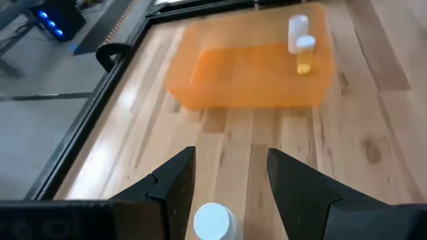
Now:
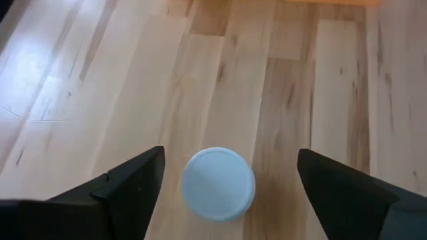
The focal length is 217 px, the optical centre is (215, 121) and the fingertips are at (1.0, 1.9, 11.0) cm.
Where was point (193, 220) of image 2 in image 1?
out of view
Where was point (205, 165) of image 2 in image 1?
[205, 213]
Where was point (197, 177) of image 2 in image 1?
[202, 220]
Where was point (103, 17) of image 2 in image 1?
[149, 126]
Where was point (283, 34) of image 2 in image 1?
[260, 128]
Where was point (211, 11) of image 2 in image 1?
[215, 117]
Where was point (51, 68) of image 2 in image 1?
[117, 162]
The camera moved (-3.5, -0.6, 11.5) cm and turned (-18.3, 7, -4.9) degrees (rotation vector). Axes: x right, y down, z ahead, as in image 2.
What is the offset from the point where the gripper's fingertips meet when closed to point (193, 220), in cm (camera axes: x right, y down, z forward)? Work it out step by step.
In image 1: out of view, so can't triangulate
Estimated depth: about 16.8 cm
Right of the camera = (x - centre x) * depth / focal length = (193 - 215) * 16.8 / 217 = -1.7 cm
Down from the camera = (y - centre y) * depth / focal length = (220 - 121) * 16.8 / 217 = 7.7 cm
Offset = (right, down, depth) - fingertips = (-1.7, 7.7, 16.8) - (1.0, 1.9, 11.0) = (-2.7, 5.8, 5.8) cm
Would closing now pinch that exact spot? no
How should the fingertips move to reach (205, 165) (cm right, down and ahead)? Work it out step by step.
In image 1: (205, 213)
Lens distortion: small
With the camera's turn undone = (205, 213) rotated by (18.3, -7, 4.9) degrees = (175, 137)
Disparity in x = 175 - 205 = -30 px
Pixels from centre = 175 - 215 = -40 px
Depth = (focal length * move right - pixels from centre * move ahead) / disparity = (217 * (-3.5) - (-40) * 11.5) / (-30) = (-759.5 - (-460)) / (-30) = -299.5 / (-30) = 10.0 cm
Right of the camera = (x - centre x) * depth / focal length = (205 - 215) * 10.0 / 217 = -0.5 cm
Down from the camera = (y - centre y) * depth / focal length = (165 - 121) * 10.0 / 217 = 2.0 cm
Offset = (right, down, depth) - fingertips = (-0.5, 2.0, 10.0) - (1.0, 1.9, 11.0) = (-1.5, 0.1, -1.0) cm
Would closing now pinch that exact spot? yes
